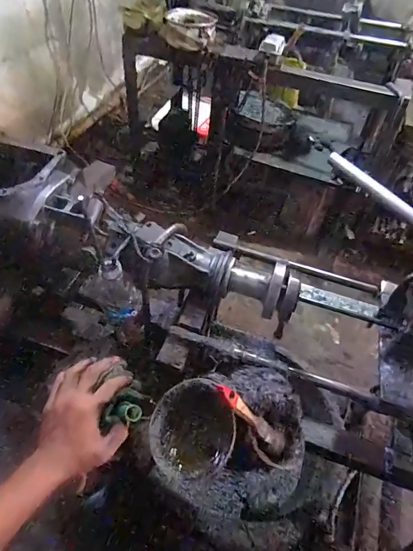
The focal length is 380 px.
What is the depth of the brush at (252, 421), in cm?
50.3
